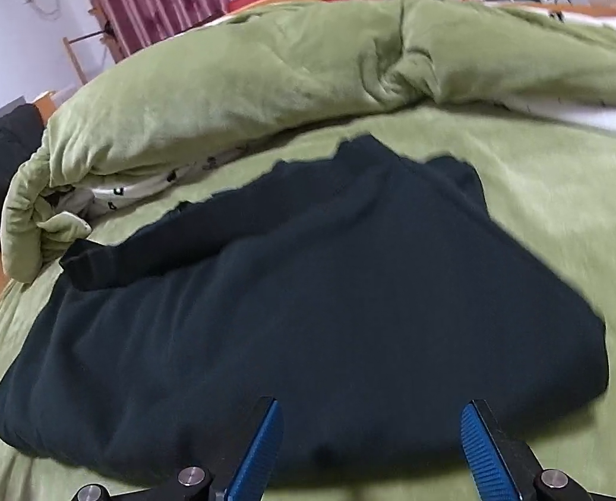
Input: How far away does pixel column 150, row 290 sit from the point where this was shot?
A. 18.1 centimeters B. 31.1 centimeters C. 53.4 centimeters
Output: B
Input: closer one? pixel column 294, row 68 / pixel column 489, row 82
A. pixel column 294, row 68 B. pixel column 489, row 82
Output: B
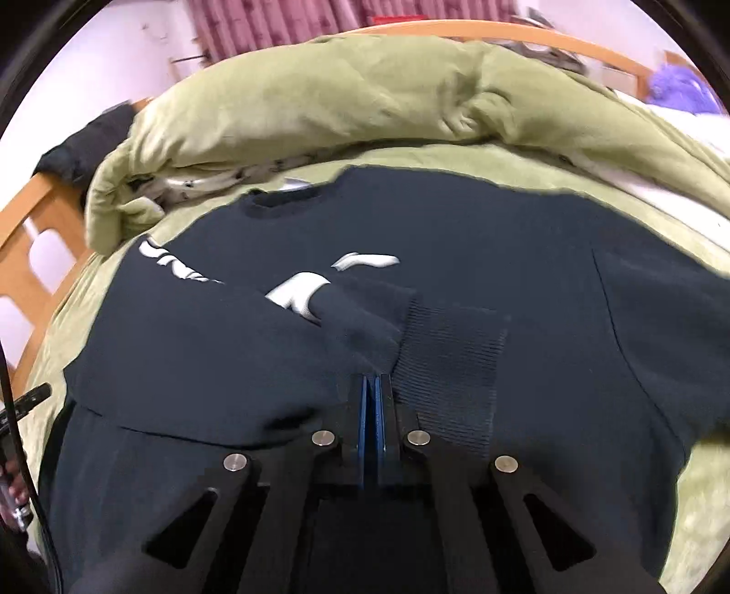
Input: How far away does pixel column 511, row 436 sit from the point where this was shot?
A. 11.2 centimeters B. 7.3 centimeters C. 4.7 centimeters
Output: A
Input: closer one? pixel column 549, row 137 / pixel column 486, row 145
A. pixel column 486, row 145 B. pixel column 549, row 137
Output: B
